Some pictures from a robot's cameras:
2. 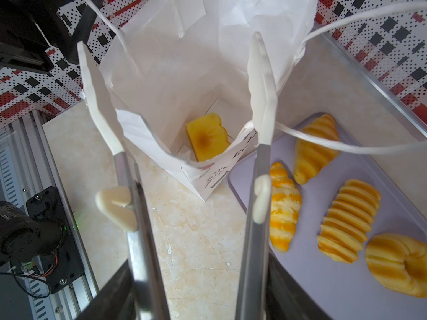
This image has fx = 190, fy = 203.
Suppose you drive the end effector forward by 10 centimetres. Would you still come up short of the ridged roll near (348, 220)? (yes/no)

Yes.

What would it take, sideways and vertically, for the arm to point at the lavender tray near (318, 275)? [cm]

right 21.6, down 23.4

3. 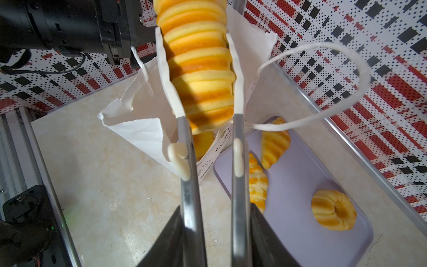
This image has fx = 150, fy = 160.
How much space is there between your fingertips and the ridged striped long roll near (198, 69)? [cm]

9.3

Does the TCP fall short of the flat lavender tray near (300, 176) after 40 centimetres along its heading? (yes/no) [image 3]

No.

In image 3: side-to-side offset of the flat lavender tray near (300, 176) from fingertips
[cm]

right 23.6

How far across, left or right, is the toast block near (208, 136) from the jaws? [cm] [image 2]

right 1.8

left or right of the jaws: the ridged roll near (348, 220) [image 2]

right

